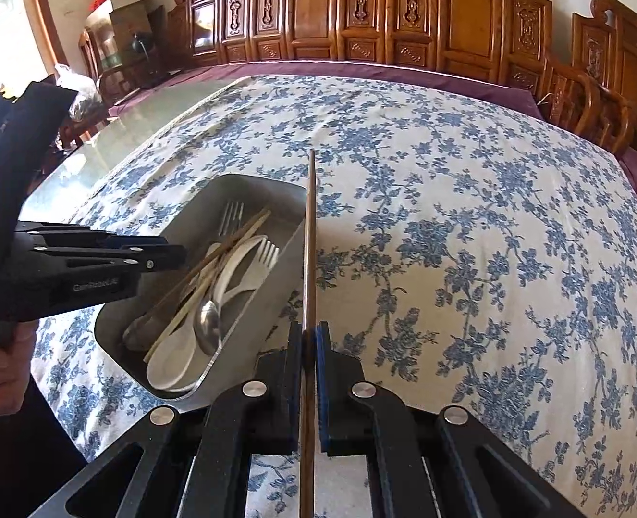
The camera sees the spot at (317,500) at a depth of 15.0cm.
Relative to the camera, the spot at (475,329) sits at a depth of 21.6cm.
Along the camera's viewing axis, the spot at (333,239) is 29.1cm out.
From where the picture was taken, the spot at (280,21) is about 109.6cm away.
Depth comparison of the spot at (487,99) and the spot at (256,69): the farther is the spot at (256,69).
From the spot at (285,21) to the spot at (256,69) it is 31.8cm.
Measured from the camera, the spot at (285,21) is 108.8cm away.
